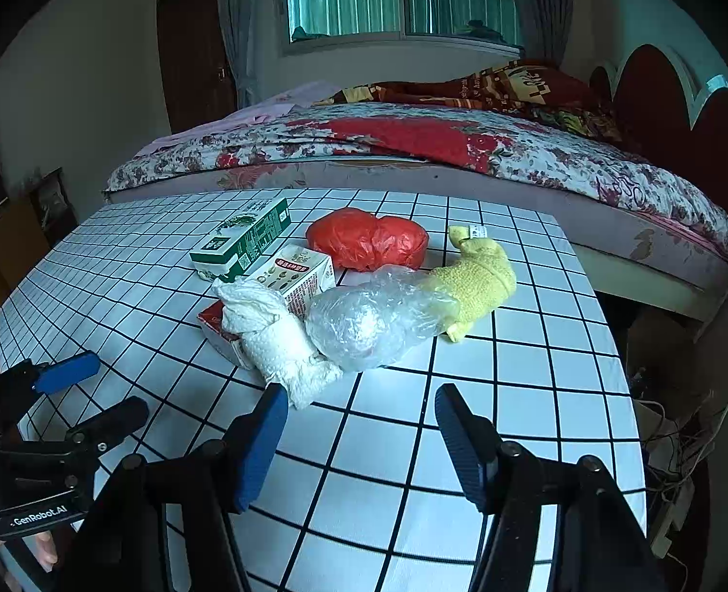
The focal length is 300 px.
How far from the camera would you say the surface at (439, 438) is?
approx. 15.2 centimetres
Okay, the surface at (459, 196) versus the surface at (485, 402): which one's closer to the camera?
the surface at (485, 402)
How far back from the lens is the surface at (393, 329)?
approx. 16.7 centimetres
